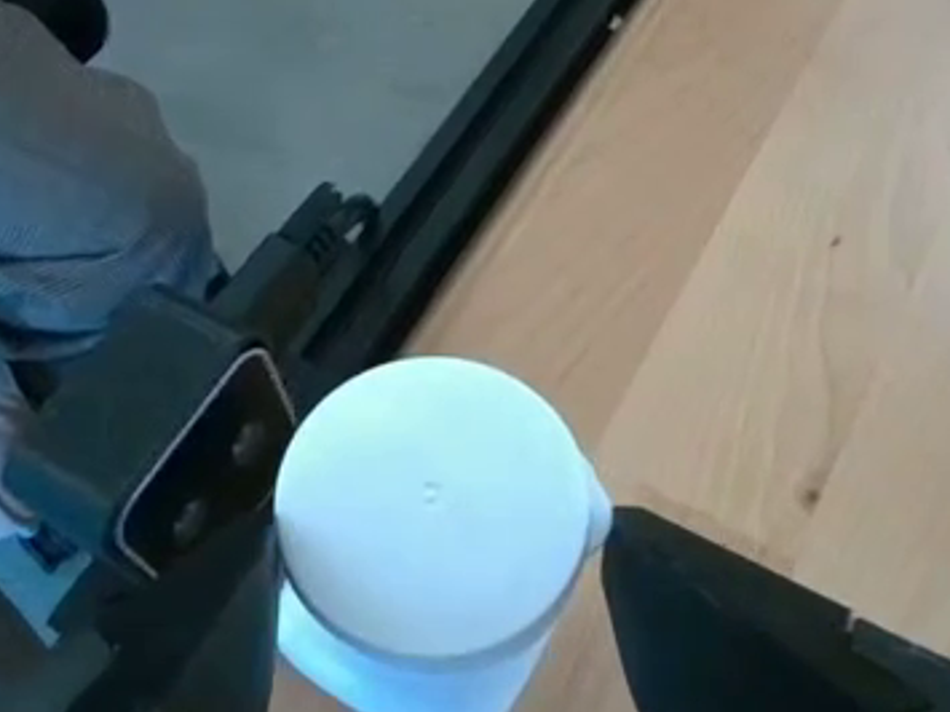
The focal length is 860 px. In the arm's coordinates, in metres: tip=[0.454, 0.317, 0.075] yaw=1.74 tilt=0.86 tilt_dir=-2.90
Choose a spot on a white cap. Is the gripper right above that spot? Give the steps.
White cap: pixel (442, 509)
Where the gripper would land: (457, 551)
Error right in the image ≈ -0.001 m
Error up in the image ≈ 0.004 m
Image right, in the arm's axes = (cos(yaw), sin(yaw)) = (cos(1.74), sin(1.74)) = (-0.168, 0.986)
Image up, in the arm's axes = (-sin(yaw), cos(yaw)) = (-0.986, -0.168)
Move = error right · image right + error up · image up = -0.001 · (-0.168, 0.986) + 0.004 · (-0.986, -0.168) = (-0.004, -0.002) m
Target = tip + move = (0.454, 0.317) + (-0.004, -0.002) = (0.450, 0.315) m
Length of the move = √((-0.004)² + (-0.002)²) = 0.004 m
Lined up (within 0.02 m)? 0.004 < 0.02, so yes
